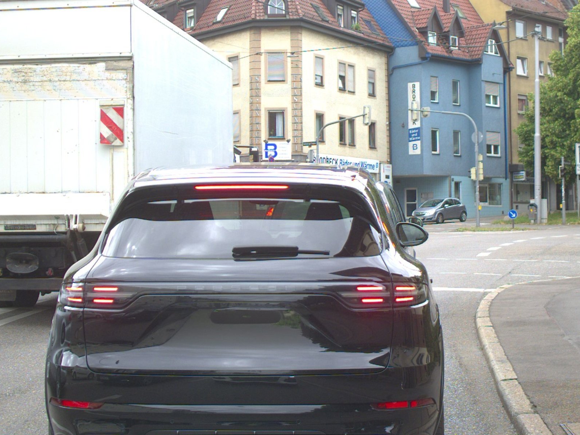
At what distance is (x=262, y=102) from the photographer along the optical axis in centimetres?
6905

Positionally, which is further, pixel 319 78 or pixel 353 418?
pixel 319 78

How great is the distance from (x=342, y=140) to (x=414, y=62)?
9.33 m

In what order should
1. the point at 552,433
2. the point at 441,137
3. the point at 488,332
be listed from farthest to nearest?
1. the point at 441,137
2. the point at 488,332
3. the point at 552,433

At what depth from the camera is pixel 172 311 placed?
573 cm

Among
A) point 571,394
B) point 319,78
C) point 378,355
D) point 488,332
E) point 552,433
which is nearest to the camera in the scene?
point 378,355

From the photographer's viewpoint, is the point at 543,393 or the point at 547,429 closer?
the point at 547,429

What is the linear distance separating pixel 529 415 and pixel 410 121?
71.2m

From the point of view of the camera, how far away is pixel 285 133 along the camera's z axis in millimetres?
74264

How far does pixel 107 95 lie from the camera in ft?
43.2

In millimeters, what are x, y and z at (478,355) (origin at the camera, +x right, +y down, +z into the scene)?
(1689, 1228, 11155)

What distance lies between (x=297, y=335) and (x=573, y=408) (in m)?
3.20

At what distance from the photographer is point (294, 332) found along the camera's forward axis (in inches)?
217

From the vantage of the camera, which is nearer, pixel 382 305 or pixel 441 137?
pixel 382 305

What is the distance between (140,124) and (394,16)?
67629mm

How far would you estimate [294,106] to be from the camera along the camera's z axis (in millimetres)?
69068

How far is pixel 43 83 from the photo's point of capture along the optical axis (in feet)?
43.4

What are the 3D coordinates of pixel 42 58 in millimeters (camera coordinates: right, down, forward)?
(-2650, -1695, 13277)

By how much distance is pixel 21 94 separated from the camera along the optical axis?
13.3m

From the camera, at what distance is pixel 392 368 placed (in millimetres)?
5677

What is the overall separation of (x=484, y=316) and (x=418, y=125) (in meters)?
64.8

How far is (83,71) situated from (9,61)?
0.84m

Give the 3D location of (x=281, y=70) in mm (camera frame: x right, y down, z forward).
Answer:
(-448, -8152, 69067)
